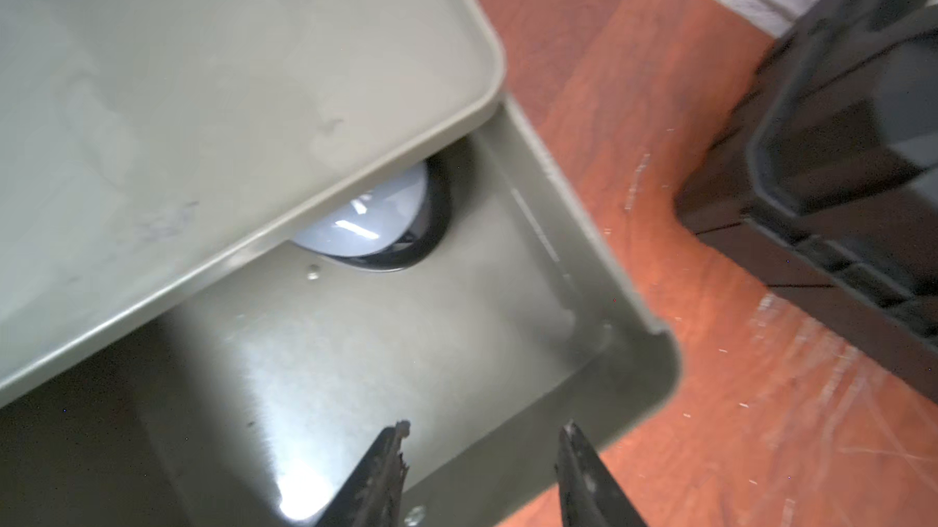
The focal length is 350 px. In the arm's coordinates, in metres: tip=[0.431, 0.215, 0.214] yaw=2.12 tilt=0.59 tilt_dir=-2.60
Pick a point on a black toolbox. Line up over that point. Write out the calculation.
Black toolbox: pixel (864, 158)
Spot straight below the gripper: (482, 345)
Error right in the image ≈ 0.157 m
Error up in the image ≈ 0.092 m
Image right, in the arm's axes = (cos(yaw), sin(yaw)) = (cos(2.12), sin(2.12)) = (-0.522, 0.853)
Image up, in the arm's axes = (-sin(yaw), cos(yaw)) = (-0.853, -0.522)
Move = error right × image right + error up × image up = 0.157 × (-0.522, 0.853) + 0.092 × (-0.853, -0.522) = (-0.160, 0.086) m
Target = tip + move = (0.431, 0.215) + (-0.160, 0.086) = (0.271, 0.301) m
Length of the move = √((-0.160)² + 0.086²) = 0.182 m
Lined up before the move (within 0.02 m)? 0.182 ≥ 0.02, so no
